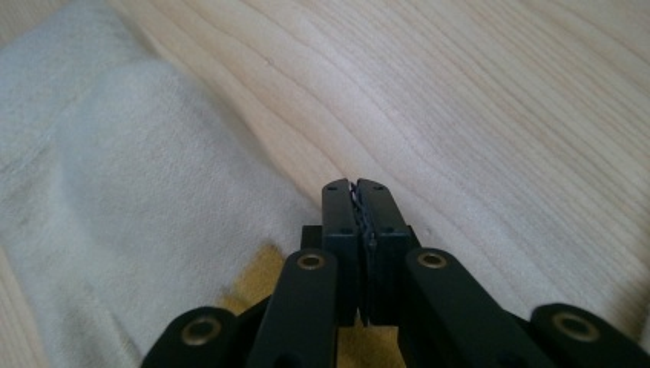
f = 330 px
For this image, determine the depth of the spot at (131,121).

Close to 11.5cm.

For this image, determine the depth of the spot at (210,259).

Close to 9.3cm.

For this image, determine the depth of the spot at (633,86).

Close to 12.5cm.

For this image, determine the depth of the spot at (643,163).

Close to 11.7cm.

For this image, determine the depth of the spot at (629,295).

Close to 10.6cm.

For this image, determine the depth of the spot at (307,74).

Close to 13.5cm.

